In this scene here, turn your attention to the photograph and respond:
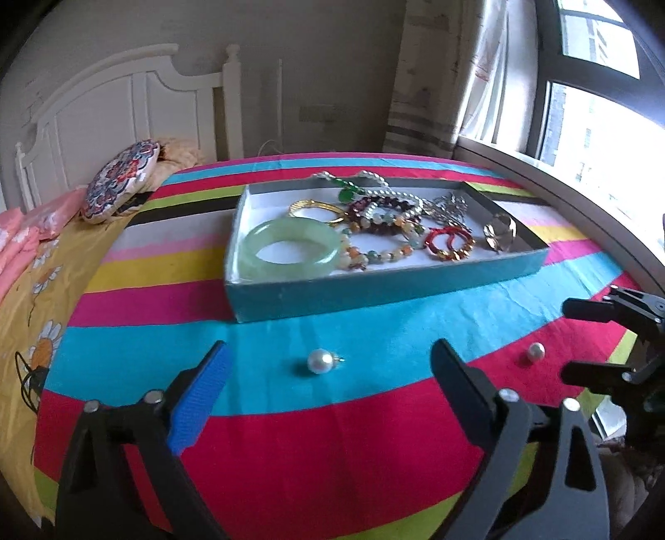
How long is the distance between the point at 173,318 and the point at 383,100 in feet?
4.168

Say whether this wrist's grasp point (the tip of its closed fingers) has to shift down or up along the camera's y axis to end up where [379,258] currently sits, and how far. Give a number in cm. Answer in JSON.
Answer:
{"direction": "up", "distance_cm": 4.7}

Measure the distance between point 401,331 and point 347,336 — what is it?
0.114 feet

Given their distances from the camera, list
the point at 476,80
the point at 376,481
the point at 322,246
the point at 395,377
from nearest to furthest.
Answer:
the point at 376,481 → the point at 395,377 → the point at 322,246 → the point at 476,80

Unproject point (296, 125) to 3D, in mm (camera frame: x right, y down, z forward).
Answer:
(-158, -667, 1013)

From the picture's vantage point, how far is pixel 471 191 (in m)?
0.302

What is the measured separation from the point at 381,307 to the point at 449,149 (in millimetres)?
761

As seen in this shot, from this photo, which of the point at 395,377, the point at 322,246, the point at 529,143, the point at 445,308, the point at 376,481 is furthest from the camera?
the point at 529,143

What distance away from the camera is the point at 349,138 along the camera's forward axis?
3.645ft

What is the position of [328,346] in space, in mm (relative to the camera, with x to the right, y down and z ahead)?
(-2, 43, 147)

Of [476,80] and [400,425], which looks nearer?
[400,425]

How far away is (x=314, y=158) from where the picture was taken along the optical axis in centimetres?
48.1

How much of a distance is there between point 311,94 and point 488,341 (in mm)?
1169

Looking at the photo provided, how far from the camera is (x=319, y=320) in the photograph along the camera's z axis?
0.533 feet

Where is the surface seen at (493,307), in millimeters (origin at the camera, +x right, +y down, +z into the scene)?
(130, 27, 174)

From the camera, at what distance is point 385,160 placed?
501 mm

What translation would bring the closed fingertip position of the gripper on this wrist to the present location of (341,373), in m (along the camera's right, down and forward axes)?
(0.006, 0.020, 0.003)

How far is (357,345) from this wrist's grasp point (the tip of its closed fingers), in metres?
0.025

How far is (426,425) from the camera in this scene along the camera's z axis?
108 mm

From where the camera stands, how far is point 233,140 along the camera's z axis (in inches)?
37.93

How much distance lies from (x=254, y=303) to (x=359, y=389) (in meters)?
0.078

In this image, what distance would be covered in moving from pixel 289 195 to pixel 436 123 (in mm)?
780

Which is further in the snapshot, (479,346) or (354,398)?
(479,346)

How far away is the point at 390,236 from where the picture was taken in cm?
24.0

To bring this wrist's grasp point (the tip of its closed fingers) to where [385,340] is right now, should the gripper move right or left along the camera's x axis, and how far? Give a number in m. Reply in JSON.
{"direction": "right", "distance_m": 0.034}

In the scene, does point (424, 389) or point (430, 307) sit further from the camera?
point (430, 307)

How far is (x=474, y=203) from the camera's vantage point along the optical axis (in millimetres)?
298
